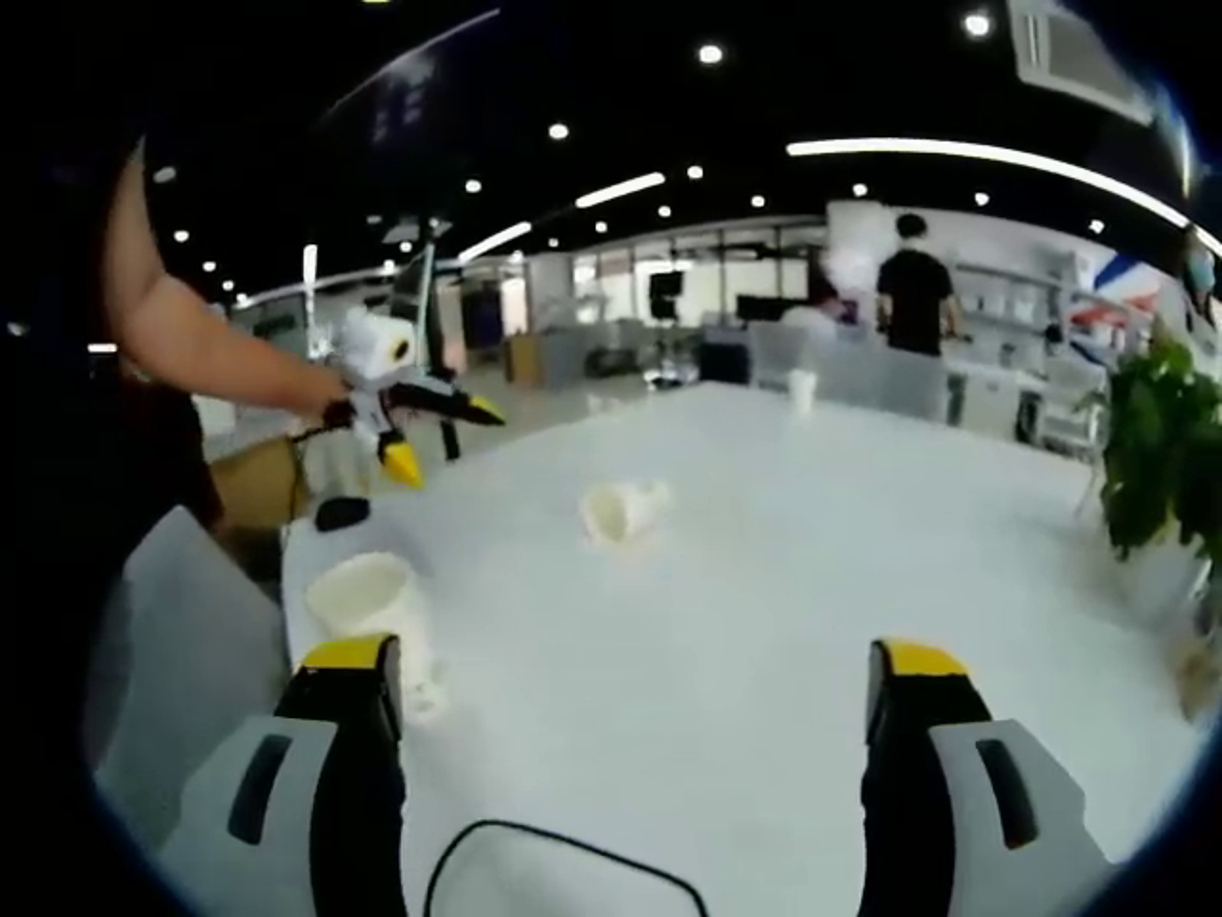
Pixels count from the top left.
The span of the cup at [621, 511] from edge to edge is 6.4 centimetres.
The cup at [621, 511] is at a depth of 42.1 centimetres.
